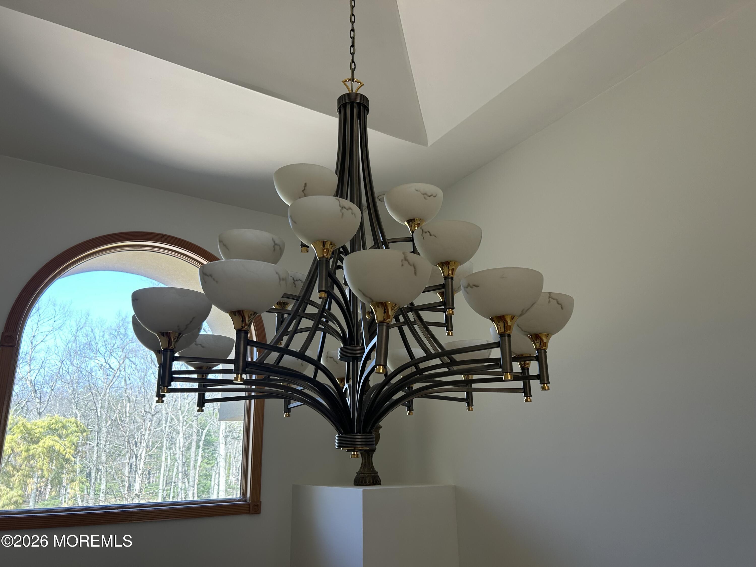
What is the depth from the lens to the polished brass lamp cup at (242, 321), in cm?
135.0
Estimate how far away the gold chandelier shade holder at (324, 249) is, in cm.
148.8
